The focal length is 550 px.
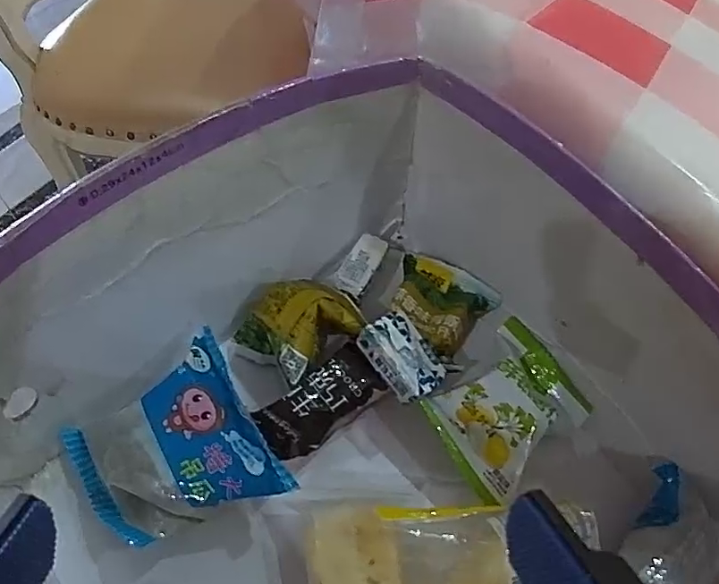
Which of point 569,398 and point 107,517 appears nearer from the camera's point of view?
point 107,517

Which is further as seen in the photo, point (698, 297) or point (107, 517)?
point (107, 517)

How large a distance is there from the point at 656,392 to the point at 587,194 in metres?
0.088

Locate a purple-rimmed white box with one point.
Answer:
(194, 133)

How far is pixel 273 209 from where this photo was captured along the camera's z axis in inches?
9.13

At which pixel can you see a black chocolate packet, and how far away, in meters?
(320, 404), 0.223 meters

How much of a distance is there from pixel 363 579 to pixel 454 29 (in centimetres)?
22.9

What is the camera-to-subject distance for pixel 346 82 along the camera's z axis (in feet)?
0.668

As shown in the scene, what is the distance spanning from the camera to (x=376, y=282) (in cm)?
27.2

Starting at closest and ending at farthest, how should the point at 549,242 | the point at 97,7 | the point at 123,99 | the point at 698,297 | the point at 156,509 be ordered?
the point at 698,297, the point at 156,509, the point at 549,242, the point at 123,99, the point at 97,7

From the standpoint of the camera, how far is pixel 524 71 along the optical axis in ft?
0.647

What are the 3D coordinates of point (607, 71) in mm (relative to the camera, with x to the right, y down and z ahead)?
(101, -89, 193)

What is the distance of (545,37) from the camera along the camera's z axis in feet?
0.667

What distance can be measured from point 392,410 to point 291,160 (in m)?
0.121

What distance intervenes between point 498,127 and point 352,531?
0.544 feet

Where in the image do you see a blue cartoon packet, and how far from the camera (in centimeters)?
[209, 428], 19.5 centimeters

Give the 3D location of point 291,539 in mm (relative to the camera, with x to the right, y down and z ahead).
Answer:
(-27, 104, 215)

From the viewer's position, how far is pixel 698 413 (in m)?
0.188

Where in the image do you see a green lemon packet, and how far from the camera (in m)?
[499, 418], 0.224 m

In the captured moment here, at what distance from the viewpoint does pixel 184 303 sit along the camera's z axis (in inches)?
9.07

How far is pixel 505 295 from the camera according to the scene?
0.860 feet
